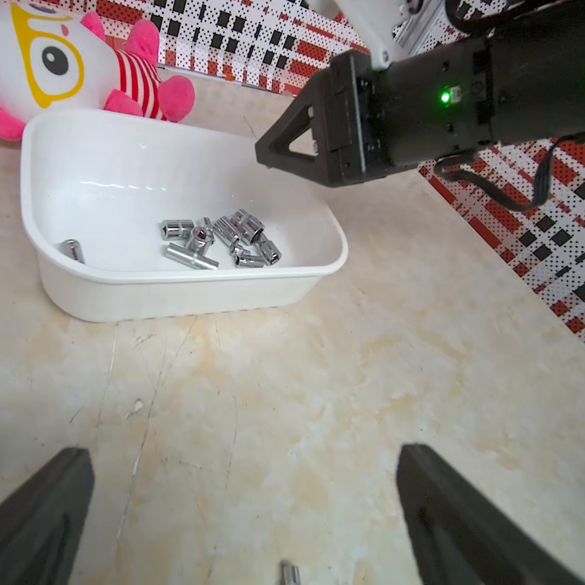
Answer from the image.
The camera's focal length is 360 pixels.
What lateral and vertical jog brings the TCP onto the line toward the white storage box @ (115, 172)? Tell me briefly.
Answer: 115 mm left and 8 mm up.
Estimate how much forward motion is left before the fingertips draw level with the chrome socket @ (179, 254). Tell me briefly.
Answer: Around 215 mm forward.
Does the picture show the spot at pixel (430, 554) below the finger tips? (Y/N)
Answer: Y.
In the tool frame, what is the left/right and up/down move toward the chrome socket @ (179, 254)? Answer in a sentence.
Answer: Shift 54 mm left and 47 mm down.
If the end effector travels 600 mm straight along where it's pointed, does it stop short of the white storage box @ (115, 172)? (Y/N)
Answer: N
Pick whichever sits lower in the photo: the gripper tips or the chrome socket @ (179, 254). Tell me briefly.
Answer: In the photo, the gripper tips appear lower than the chrome socket @ (179, 254).
